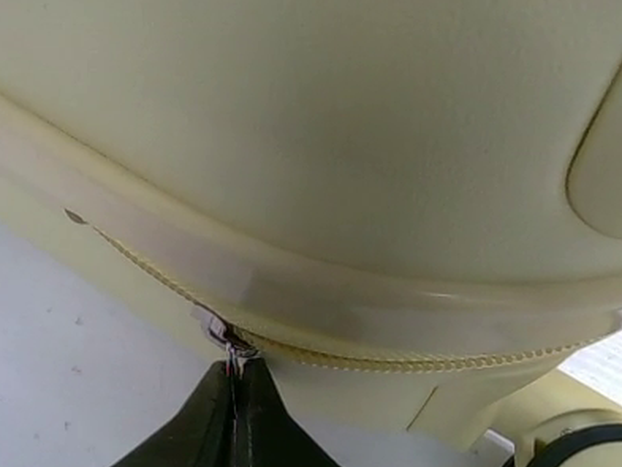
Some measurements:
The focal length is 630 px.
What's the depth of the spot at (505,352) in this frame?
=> 0.099 meters.
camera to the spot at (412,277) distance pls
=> 0.090 meters.
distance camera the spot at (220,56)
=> 0.078 meters.
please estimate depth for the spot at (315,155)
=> 0.082 meters.
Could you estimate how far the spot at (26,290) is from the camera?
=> 0.234 meters.
